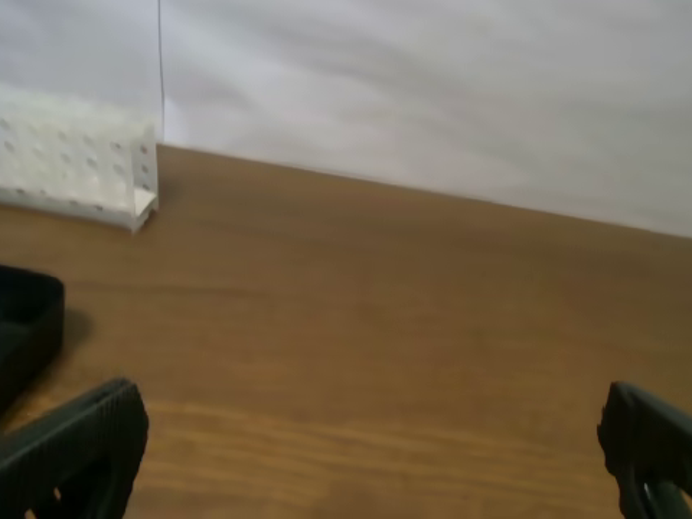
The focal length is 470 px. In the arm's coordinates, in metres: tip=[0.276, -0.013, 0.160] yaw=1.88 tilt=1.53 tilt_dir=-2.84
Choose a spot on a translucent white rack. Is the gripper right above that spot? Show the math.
Translucent white rack: at (45, 152)
Spot straight below the gripper: below the picture
Offset right in the picture ≈ -0.268 m
Offset up in the picture ≈ 0.318 m
Picture right, in the arm's axes = (cos(yaw), sin(yaw)) = (cos(1.88), sin(1.88)) = (-0.304, 0.953)
Picture up, in the arm's axes = (-sin(yaw), cos(yaw)) = (-0.953, -0.304)
Move = offset right · picture right + offset up · picture up = -0.268 · (-0.304, 0.953) + 0.318 · (-0.953, -0.304) = (-0.222, -0.352) m
Target = tip + move = (0.276, -0.013) + (-0.222, -0.352) = (0.054, -0.365) m
Distance to move = √((-0.222)² + (-0.352)²) = 0.416 m
Lined up (within 0.02 m)? 0.416 ≥ 0.02, so no
